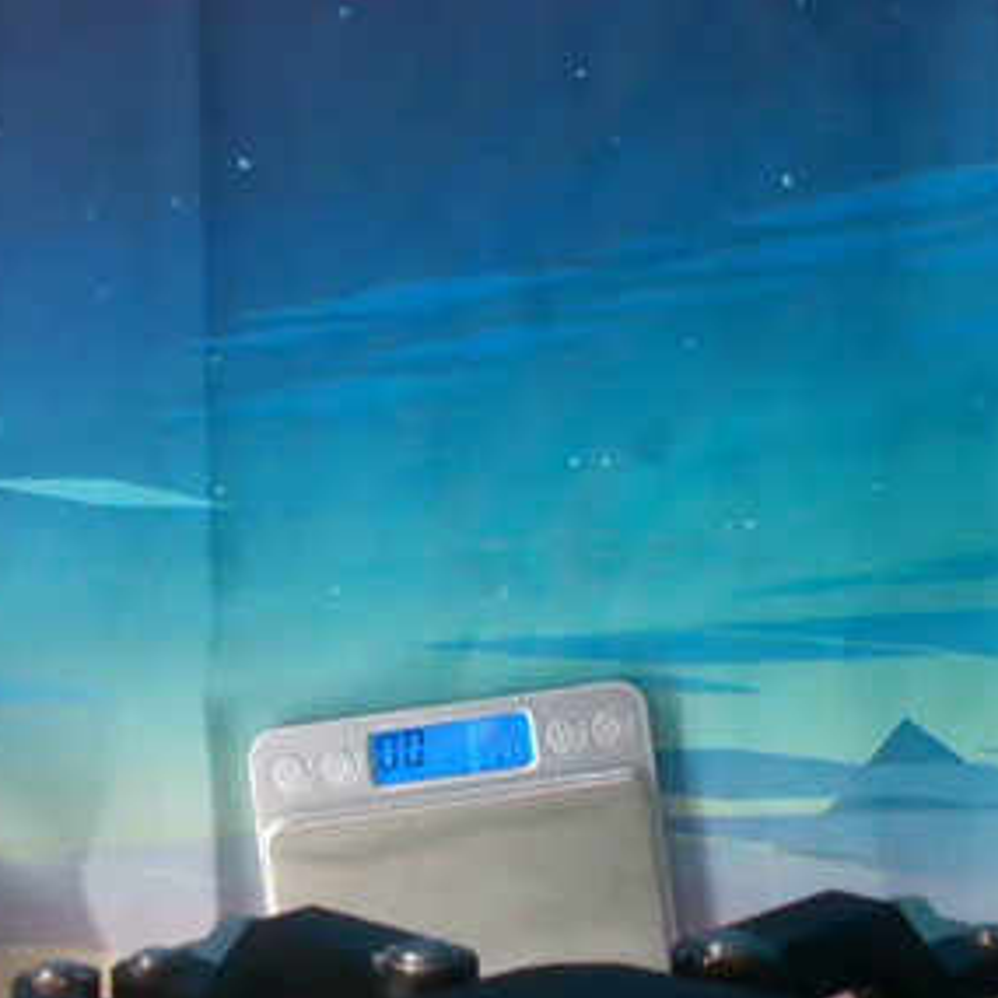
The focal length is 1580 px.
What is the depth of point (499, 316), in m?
0.424
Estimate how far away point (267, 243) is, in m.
0.423
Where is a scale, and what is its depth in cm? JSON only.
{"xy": [456, 817], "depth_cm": 41.2}
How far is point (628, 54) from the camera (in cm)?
42.6
